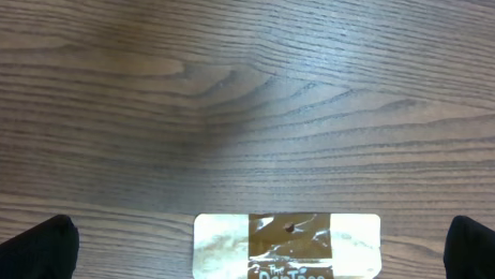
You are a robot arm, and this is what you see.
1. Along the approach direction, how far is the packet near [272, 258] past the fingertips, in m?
0.130 m
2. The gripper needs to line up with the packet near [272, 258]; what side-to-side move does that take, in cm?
Right: 1.4 cm
